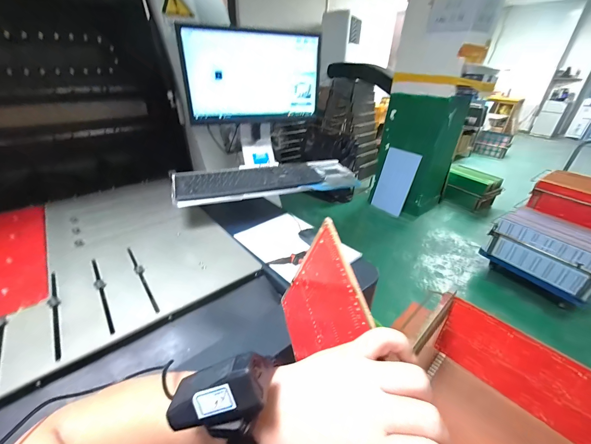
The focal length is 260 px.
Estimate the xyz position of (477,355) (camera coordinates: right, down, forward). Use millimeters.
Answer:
(510, 374, 740)

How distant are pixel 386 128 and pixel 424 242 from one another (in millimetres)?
1170

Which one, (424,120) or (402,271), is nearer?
(402,271)

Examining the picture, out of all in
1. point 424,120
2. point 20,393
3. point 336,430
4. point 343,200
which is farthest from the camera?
point 343,200

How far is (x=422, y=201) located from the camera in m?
2.584

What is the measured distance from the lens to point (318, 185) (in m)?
0.876

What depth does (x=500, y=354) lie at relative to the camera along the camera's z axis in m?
0.692

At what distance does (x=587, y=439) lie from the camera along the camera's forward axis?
60.0cm

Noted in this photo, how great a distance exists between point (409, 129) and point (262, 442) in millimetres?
2680

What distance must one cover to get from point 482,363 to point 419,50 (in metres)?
2.386

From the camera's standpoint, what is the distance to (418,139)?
7.806 ft

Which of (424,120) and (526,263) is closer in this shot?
(526,263)

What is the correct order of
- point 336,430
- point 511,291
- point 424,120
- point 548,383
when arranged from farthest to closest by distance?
point 424,120 → point 511,291 → point 548,383 → point 336,430

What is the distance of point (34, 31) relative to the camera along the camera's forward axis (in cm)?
94.4

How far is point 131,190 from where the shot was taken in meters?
1.032

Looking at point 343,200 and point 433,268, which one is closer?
point 433,268

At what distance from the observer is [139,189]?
1035 millimetres

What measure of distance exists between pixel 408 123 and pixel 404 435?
2652 millimetres

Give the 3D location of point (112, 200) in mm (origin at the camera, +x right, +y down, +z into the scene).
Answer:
(-649, -77, 936)

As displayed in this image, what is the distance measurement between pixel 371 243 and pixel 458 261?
2.379 feet

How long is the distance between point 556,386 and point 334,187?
0.752 metres

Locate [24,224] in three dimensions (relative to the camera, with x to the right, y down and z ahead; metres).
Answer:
(-0.799, 0.009, 0.780)

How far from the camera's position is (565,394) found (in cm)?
61.1
